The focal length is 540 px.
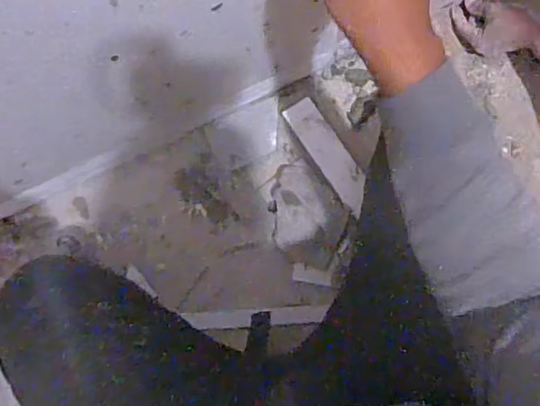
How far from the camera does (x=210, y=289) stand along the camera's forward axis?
2.647ft

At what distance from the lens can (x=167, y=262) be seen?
0.817 metres

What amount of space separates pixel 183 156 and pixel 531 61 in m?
0.528

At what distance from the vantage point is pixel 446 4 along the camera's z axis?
77.7 centimetres

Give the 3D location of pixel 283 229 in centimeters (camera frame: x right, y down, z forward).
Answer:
(2.1, 3.5, 76.0)

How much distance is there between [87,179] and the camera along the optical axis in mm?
812

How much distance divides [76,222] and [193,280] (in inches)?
7.47

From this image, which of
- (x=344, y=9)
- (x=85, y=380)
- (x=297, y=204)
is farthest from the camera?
(x=297, y=204)

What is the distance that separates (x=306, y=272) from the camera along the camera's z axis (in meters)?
0.789

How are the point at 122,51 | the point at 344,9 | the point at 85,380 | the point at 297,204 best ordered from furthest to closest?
the point at 297,204 → the point at 85,380 → the point at 122,51 → the point at 344,9

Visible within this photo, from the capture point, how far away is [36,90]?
50.3 centimetres

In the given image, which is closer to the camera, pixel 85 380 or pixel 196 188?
pixel 85 380

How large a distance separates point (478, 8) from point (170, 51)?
473mm

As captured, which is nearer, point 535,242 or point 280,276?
point 535,242

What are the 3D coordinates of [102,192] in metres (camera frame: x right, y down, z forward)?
(-0.241, -0.018, 0.820)

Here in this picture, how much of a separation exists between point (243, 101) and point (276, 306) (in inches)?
11.73

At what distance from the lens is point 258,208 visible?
31.63 inches

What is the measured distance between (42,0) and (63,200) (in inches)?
18.65

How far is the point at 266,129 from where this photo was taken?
0.801 meters

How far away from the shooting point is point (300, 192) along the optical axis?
2.513ft

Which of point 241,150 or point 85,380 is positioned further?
point 241,150

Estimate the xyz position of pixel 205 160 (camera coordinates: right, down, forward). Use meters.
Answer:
(-0.093, -0.064, 0.804)

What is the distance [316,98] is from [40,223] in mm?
454
